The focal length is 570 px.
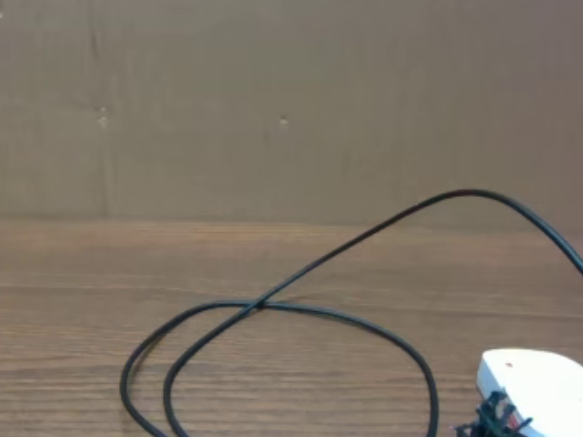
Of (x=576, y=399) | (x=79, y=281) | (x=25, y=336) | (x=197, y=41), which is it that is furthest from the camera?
(x=197, y=41)

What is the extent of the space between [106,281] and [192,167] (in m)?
0.17

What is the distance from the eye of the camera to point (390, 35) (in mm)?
576

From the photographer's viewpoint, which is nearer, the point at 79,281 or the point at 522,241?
the point at 79,281

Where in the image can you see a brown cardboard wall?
(194,67)

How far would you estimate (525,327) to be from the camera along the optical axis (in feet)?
1.58

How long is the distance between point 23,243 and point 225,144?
9.35 inches

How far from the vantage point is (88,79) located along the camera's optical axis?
575mm

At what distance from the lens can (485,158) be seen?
0.63 meters

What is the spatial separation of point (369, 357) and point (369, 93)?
282 mm

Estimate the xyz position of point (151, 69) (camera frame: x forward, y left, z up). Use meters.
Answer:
(0.576, 0.144, 0.154)

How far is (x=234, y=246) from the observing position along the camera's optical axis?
0.58 metres

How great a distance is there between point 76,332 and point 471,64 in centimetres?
44.3

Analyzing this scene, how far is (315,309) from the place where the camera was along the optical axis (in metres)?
0.48

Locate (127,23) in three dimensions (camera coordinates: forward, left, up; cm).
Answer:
(55.8, 16.4, 19.6)

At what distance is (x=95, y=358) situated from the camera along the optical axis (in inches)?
15.62

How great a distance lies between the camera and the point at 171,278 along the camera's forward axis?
51.3 cm

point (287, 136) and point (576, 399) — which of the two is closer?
point (576, 399)
